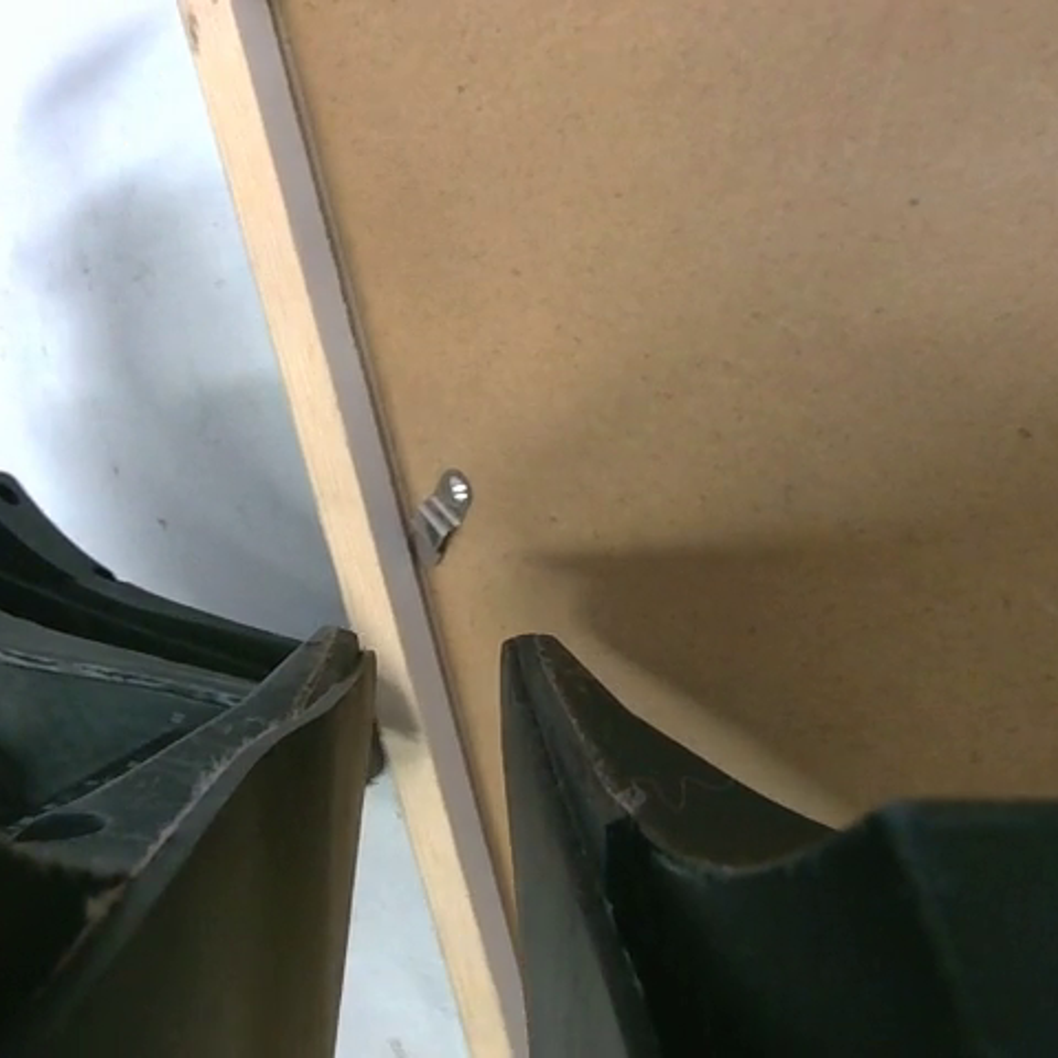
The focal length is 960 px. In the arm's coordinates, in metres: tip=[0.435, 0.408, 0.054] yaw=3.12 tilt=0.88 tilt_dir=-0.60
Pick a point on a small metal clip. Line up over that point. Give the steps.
Small metal clip: at (441, 512)
Going straight down, the gripper lands at: (538, 588)
Gap right in the image ≈ -0.022 m
Gap up in the image ≈ 0.008 m
Image right, in the arm's axes = (cos(yaw), sin(yaw)) = (cos(3.12), sin(3.12)) = (-1.000, 0.022)
Image up, in the arm's axes = (-sin(yaw), cos(yaw)) = (-0.022, -1.000)
Move = gap right * image right + gap up * image up = -0.022 * (-1.000, 0.022) + 0.008 * (-0.022, -1.000) = (0.022, -0.008) m
Goal = tip + move = (0.435, 0.408) + (0.022, -0.008) = (0.457, 0.400) m
Length of the move = sqrt(0.022^2 + (-0.008)^2) = 0.023 m
Lined up before moving (within 0.02 m)? 0.023 >= 0.02, so no
